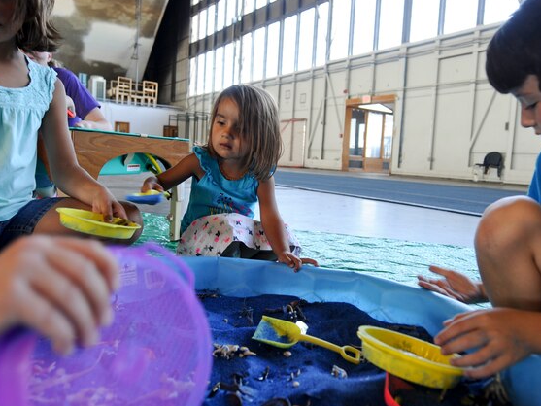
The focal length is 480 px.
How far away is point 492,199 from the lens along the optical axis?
4376 mm

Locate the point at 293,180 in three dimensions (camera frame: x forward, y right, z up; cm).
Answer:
(647, 31, 30)

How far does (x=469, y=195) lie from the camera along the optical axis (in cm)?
479

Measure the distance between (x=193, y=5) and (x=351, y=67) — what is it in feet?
22.4

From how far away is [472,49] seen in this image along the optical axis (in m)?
6.82

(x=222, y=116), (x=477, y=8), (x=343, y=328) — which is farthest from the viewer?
(x=477, y=8)

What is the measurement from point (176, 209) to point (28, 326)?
193 centimetres

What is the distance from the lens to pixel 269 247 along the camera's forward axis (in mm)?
1655

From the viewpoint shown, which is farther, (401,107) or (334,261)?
(401,107)

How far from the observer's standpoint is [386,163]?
10930mm

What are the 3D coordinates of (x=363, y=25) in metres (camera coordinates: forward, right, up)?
(8.53, 1.64, 3.12)

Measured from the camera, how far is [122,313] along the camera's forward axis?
2.70 ft

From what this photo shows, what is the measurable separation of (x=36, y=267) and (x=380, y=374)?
0.66m

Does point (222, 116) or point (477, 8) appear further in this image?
point (477, 8)

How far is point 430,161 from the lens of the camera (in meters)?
7.68

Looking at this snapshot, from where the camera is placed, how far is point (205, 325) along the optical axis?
0.50 meters

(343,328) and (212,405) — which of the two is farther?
(343,328)

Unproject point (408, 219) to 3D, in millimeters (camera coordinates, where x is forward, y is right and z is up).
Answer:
(3032, 861, -100)

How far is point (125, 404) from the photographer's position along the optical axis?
0.62 meters

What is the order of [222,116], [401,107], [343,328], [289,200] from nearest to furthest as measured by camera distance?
[343,328] < [222,116] < [289,200] < [401,107]

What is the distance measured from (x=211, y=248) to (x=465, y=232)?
5.13ft

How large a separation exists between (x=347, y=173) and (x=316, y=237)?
6550mm

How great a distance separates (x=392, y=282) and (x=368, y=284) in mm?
59
